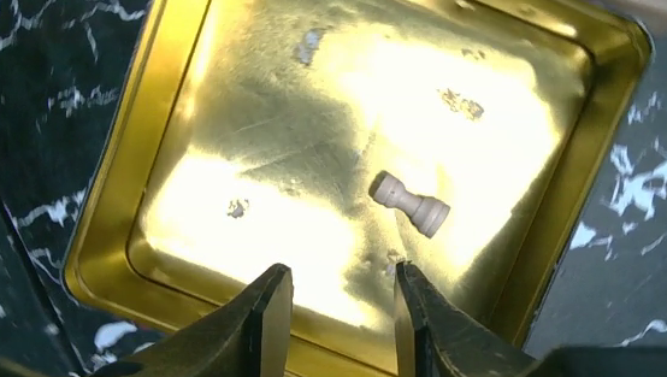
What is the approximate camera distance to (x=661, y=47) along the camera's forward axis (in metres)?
0.221

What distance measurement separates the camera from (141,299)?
215 mm

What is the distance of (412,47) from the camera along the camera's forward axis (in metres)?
0.228

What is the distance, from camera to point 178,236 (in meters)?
0.245

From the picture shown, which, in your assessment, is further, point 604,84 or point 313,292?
point 313,292

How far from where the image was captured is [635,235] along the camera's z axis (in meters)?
0.228

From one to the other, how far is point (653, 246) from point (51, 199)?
0.923 ft

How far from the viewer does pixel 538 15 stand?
213 millimetres

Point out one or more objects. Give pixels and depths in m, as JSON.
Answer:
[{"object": "gold tin", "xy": [279, 123], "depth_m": 0.237}]

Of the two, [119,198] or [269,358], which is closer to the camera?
[269,358]

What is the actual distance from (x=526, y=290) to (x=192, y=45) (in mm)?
176

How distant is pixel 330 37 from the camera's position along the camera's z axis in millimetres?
232

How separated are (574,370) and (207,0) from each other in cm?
23.3

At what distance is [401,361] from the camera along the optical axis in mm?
123

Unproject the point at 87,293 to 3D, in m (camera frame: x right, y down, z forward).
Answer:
(-0.092, 0.039, 0.200)

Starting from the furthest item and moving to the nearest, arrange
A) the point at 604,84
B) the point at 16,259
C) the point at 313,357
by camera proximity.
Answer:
the point at 16,259 > the point at 313,357 > the point at 604,84

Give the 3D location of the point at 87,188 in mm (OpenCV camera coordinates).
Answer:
(-116, 0, 253)

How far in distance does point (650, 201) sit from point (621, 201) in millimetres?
13
